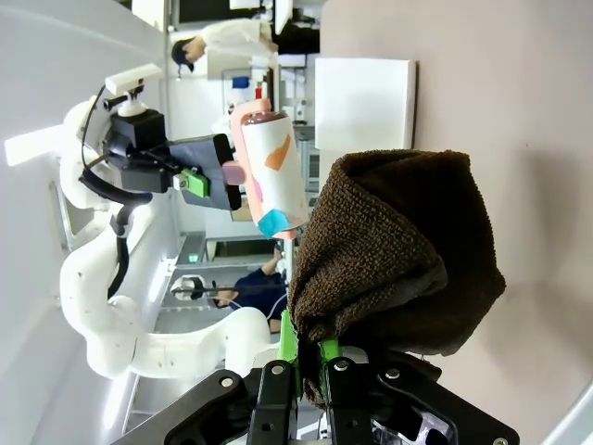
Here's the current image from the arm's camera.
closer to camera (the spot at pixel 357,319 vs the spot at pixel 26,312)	the spot at pixel 357,319
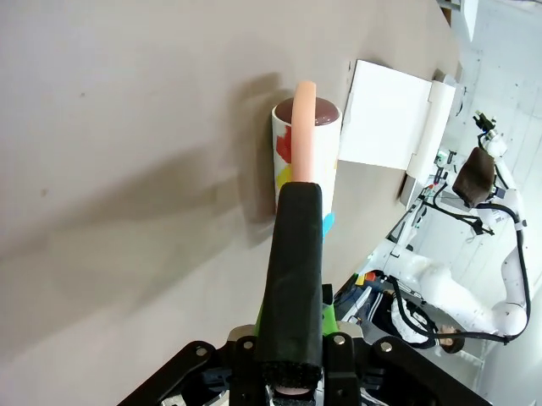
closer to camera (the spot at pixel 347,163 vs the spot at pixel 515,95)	the spot at pixel 347,163
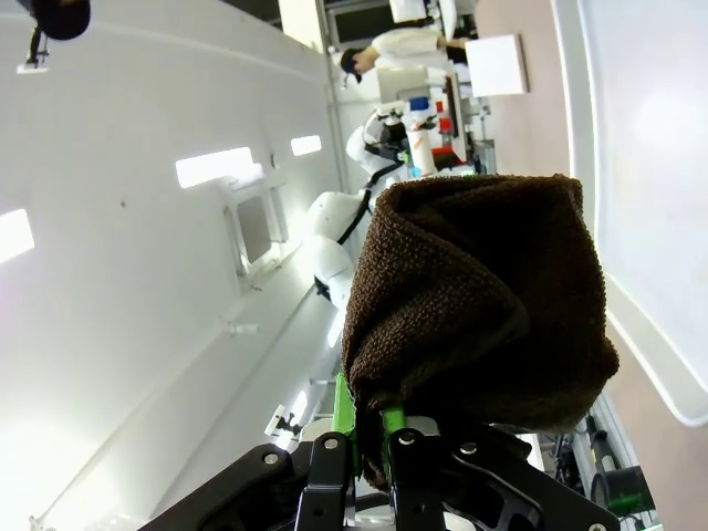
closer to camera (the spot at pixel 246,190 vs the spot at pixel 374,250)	the spot at pixel 374,250
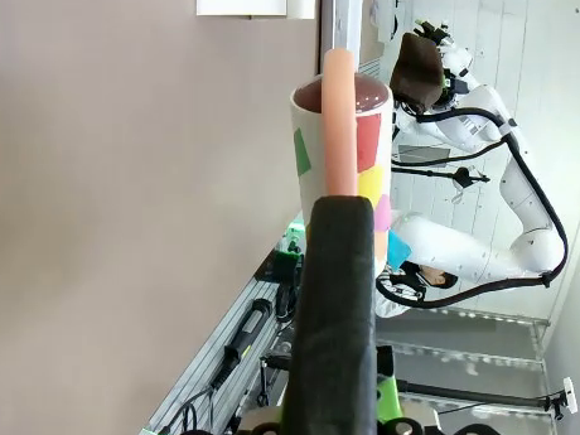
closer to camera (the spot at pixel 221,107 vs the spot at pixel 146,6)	the spot at pixel 146,6
